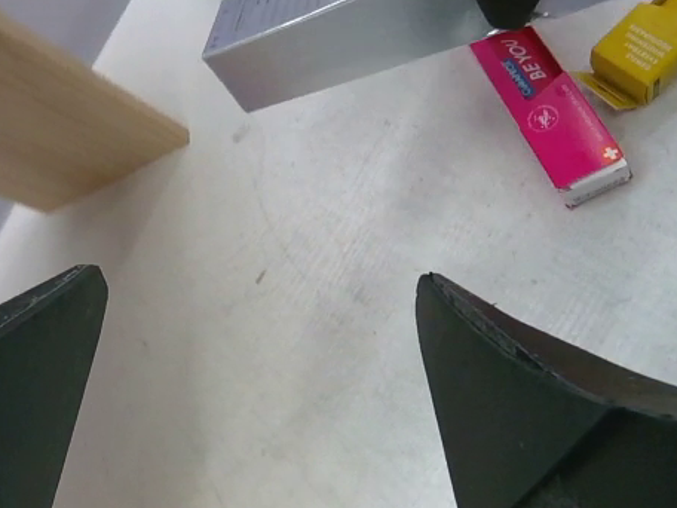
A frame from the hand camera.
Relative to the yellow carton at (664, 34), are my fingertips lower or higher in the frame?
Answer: Lower.
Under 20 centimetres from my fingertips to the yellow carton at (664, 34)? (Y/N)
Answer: N.
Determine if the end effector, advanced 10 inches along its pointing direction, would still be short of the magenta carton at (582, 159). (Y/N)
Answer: N.
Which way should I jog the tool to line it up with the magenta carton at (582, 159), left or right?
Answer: right
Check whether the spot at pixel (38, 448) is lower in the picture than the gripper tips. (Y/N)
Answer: Y.
